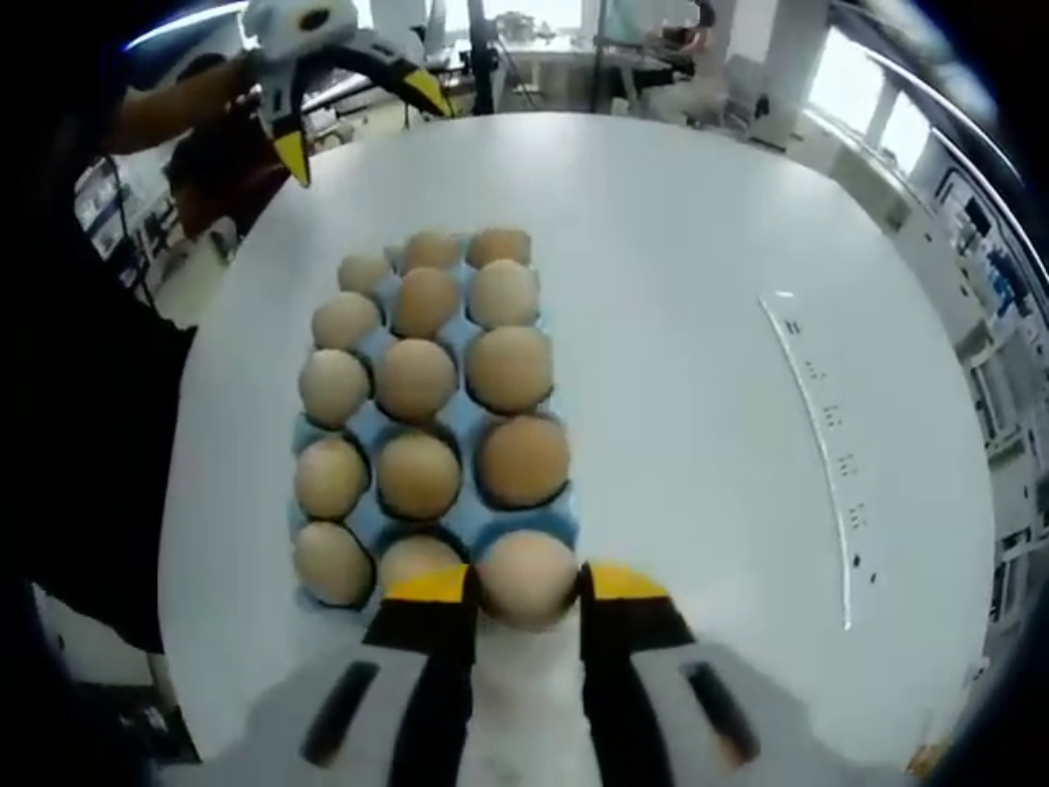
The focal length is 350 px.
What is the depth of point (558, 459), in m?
0.14
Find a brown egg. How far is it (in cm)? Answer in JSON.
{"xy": [417, 369], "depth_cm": 14.7}
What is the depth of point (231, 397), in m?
0.20
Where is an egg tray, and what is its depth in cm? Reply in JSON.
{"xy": [476, 523], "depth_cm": 13.8}
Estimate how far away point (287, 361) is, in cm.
20.8
